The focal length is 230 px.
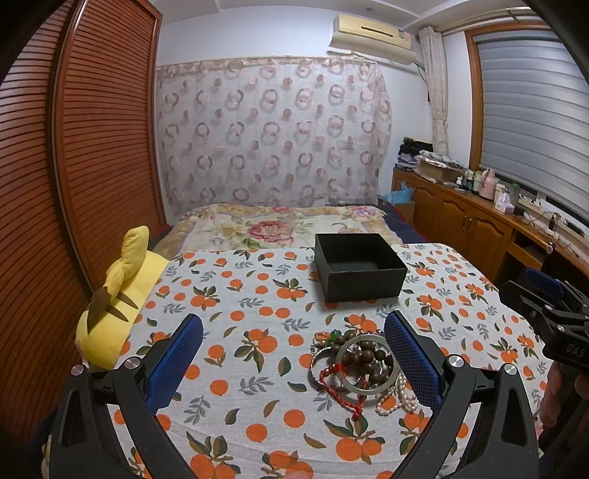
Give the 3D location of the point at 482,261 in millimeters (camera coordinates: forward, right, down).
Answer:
(1132, 1261, 69)

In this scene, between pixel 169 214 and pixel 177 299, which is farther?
pixel 169 214

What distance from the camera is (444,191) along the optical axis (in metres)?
1.476

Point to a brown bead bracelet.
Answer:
[364,359]

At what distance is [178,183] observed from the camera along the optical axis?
198.3 centimetres

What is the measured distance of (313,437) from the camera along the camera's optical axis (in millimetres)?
161

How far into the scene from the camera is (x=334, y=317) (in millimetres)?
310

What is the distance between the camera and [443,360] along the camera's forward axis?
6.4 centimetres

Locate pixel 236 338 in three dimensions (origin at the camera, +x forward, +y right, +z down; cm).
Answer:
(27.2, -7.5, 11.4)

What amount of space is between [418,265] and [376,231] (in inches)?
34.00

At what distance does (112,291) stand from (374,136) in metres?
2.337

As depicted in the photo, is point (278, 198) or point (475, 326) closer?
point (475, 326)

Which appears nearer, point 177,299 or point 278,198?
point 177,299

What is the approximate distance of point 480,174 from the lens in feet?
4.424

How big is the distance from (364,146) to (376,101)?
20.14 inches

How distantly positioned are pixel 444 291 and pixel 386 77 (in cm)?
237.0

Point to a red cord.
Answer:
(337, 387)

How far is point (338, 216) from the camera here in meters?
1.443

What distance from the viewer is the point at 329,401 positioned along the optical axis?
0.198m
